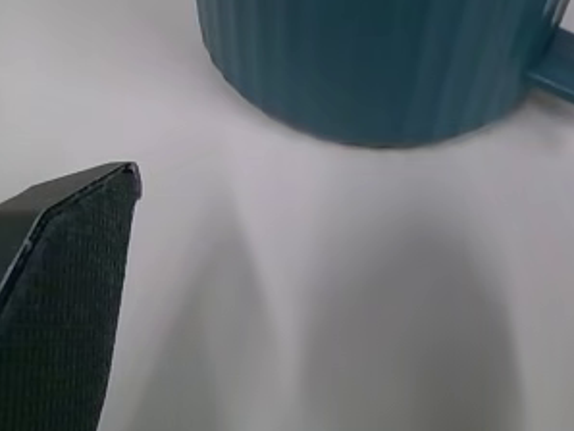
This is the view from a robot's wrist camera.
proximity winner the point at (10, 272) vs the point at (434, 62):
The point at (10, 272).
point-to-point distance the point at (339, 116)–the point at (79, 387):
7.3 centimeters.
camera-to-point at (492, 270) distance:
12.7 centimeters.
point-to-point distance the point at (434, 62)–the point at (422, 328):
4.3 centimeters.
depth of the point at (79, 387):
8.2 centimeters.
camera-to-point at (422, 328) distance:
12.1 centimeters.
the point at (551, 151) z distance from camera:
14.2 centimeters.
